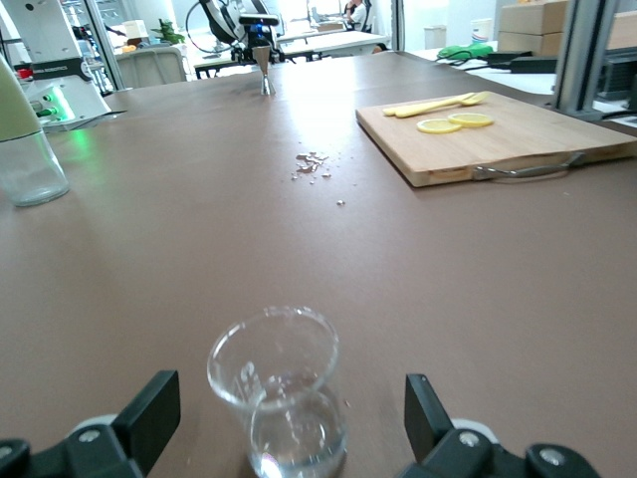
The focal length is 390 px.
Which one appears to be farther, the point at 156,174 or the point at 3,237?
the point at 156,174

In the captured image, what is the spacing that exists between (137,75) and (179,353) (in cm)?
266.1

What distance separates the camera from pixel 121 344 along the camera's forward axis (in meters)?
0.24

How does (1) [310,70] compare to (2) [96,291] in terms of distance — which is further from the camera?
(1) [310,70]

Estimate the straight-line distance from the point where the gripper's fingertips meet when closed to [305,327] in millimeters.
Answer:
68

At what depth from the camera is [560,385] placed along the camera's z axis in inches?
7.01

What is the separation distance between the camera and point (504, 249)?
0.917 ft

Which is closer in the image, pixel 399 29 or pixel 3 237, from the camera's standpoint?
pixel 3 237

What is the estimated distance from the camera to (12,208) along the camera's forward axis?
49.0cm

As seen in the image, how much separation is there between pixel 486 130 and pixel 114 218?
17.53 inches

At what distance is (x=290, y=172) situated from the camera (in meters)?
0.47

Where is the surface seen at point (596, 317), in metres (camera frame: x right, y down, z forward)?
(0.153, 0.043, 0.212)

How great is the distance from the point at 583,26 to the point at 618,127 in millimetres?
138

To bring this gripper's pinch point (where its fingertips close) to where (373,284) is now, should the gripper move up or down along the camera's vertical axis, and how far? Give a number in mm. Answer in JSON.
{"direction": "up", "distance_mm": 30}

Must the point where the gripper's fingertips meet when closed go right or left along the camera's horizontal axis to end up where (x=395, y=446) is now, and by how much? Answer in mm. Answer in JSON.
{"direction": "right", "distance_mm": 43}

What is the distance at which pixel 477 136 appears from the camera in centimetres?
45.5

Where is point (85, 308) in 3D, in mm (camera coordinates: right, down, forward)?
(-172, 49, 279)

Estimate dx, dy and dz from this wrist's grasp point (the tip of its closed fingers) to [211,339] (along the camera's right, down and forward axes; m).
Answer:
(-0.056, 0.000, 0.070)

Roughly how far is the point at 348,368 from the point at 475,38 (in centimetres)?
161.8

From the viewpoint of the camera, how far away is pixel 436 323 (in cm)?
22.3

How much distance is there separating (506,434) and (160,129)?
0.82 m

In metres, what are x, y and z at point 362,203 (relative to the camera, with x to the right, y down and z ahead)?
(0.040, -0.036, 0.373)

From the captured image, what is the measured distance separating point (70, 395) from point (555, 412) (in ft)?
0.80

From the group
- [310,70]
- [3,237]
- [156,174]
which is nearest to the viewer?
[3,237]

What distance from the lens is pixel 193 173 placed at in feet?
1.71

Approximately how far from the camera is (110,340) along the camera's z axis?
0.24m

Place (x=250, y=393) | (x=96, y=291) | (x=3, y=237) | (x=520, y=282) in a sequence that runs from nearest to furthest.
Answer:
(x=250, y=393)
(x=520, y=282)
(x=96, y=291)
(x=3, y=237)
